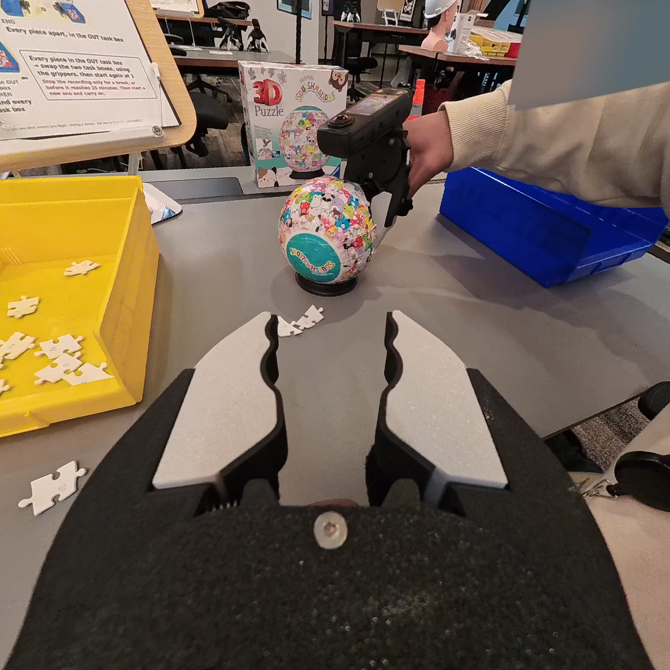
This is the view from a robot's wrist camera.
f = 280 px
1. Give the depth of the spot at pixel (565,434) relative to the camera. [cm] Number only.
36.7
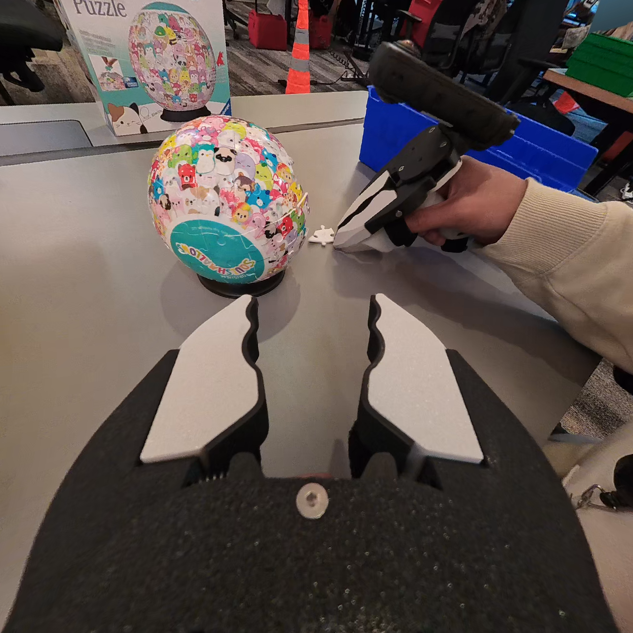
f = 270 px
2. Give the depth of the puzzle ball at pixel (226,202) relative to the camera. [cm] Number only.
17.2
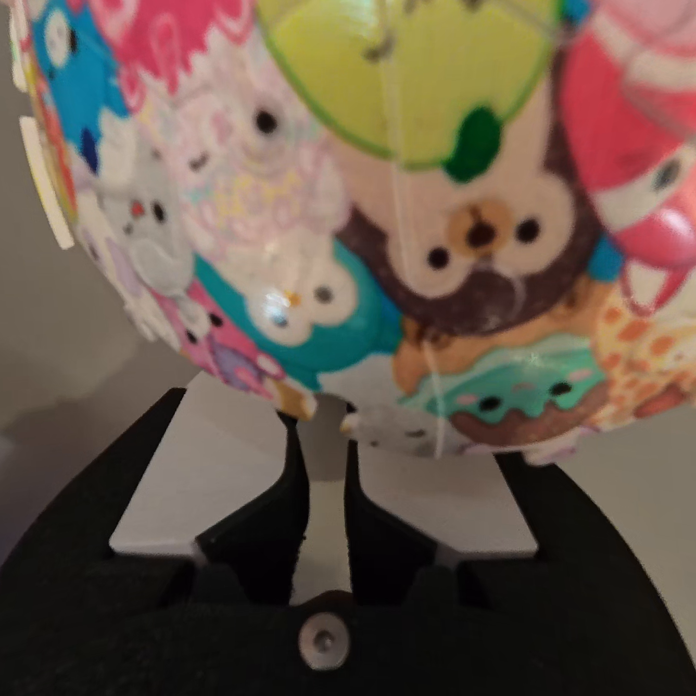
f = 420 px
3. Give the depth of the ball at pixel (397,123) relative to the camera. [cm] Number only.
2.7
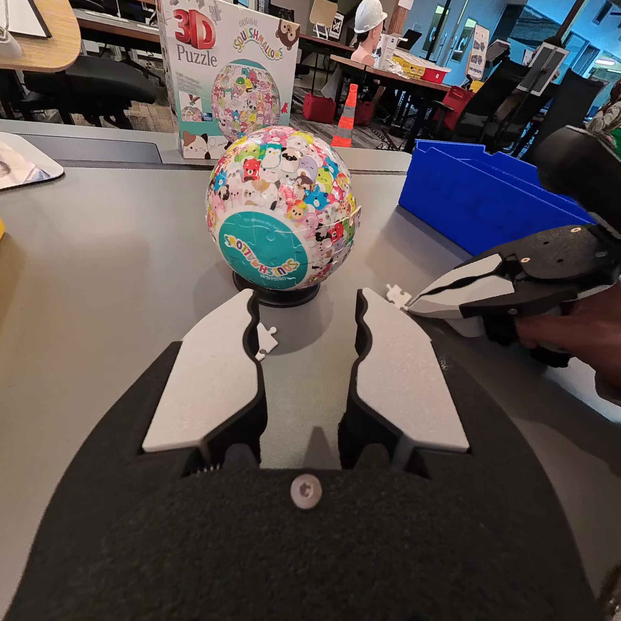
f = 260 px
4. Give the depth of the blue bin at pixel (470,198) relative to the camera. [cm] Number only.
37.3
